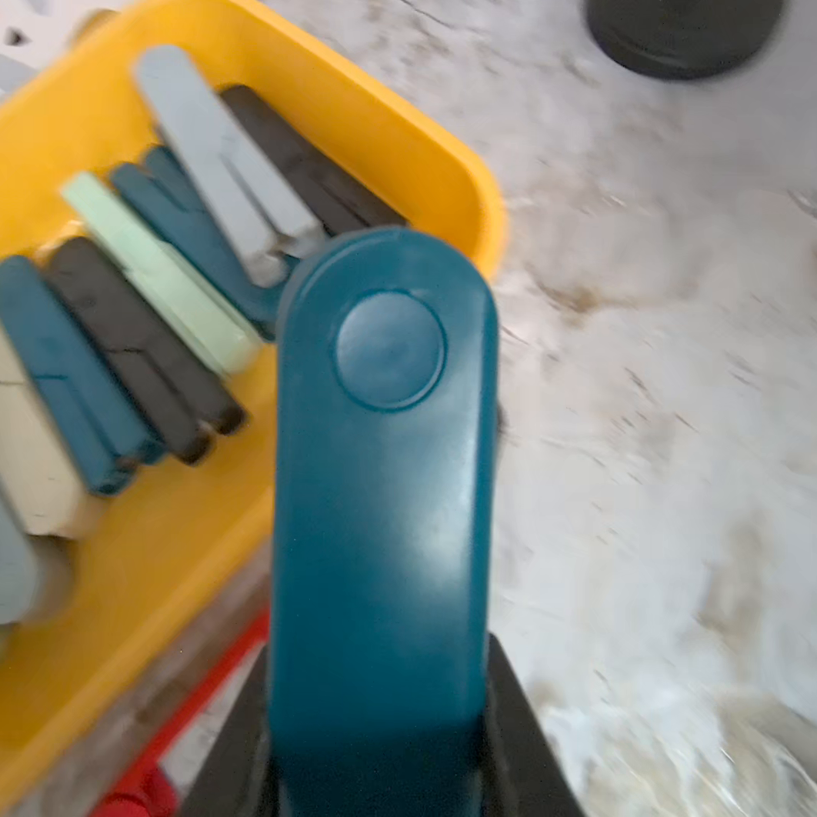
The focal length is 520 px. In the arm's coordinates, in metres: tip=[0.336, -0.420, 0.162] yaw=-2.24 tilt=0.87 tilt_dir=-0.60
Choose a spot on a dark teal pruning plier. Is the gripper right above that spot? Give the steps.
Dark teal pruning plier: at (384, 454)
Spot straight below the gripper: (359, 666)
Offset right in the picture ≈ 0.007 m
Offset up in the picture ≈ 0.027 m
Picture right, in the arm's axes = (cos(yaw), sin(yaw)) = (cos(-2.24), sin(-2.24)) = (-0.620, -0.784)
Picture up, in the arm's axes = (-sin(yaw), cos(yaw)) = (0.784, -0.620)
Move = offset right × picture right + offset up × picture up = 0.007 × (-0.620, -0.784) + 0.027 × (0.784, -0.620) = (0.017, -0.022) m
Target = tip + move = (0.336, -0.420) + (0.017, -0.022) = (0.353, -0.442) m
Length of the move = √(0.017² + (-0.022)²) = 0.028 m
Lined up (within 0.02 m)? 0.028 ≥ 0.02, so no
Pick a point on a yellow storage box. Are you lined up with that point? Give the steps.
Yellow storage box: at (362, 91)
Spot straight below the gripper: (359, 666)
Offset right in the picture ≈ -0.003 m
Offset up in the picture ≈ 0.217 m
Picture right, in the arm's axes = (cos(yaw), sin(yaw)) = (cos(-2.24), sin(-2.24)) = (-0.620, -0.784)
Picture up, in the arm's axes = (-sin(yaw), cos(yaw)) = (0.784, -0.620)
Move = offset right × picture right + offset up × picture up = -0.003 × (-0.620, -0.784) + 0.217 × (0.784, -0.620) = (0.172, -0.132) m
Target = tip + move = (0.336, -0.420) + (0.172, -0.132) = (0.508, -0.552) m
Length of the move = √(0.172² + (-0.132)²) = 0.217 m
Lined up (within 0.02 m)? 0.217 ≥ 0.02, so no
